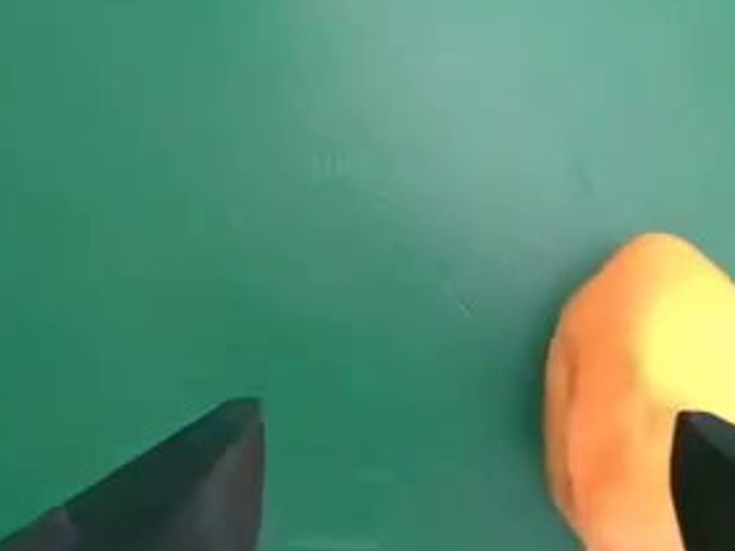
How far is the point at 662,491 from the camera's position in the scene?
16.4 centimetres

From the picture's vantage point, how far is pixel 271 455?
220 mm

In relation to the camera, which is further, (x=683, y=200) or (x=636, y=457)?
(x=683, y=200)

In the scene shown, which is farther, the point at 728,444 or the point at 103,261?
the point at 103,261

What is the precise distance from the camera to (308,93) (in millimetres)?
220

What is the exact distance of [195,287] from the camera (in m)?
0.22

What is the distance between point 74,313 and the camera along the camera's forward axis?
0.733ft

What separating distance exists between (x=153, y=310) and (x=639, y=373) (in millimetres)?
123

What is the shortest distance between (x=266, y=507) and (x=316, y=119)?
101 millimetres

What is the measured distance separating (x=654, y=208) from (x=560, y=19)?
5.4 cm

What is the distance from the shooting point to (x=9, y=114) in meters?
0.22

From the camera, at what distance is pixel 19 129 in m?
0.22

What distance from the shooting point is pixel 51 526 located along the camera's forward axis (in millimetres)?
71

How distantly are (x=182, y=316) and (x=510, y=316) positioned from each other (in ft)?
0.28

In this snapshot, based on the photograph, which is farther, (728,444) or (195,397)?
(195,397)

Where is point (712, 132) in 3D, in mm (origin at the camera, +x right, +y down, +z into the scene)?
(88, -36, 214)

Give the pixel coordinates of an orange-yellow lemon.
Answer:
(670, 405)

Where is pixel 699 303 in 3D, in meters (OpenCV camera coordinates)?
(0.066, 0.006, 0.166)
